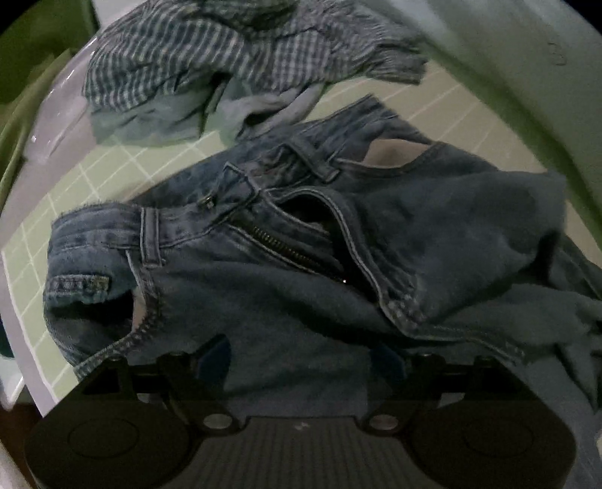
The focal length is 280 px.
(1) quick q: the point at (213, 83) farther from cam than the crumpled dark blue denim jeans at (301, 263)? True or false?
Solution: true
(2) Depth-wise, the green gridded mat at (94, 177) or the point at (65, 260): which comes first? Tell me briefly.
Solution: Pretty sure it's the point at (65, 260).
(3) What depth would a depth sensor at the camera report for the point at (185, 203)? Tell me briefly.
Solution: It's about 18.3 centimeters away.
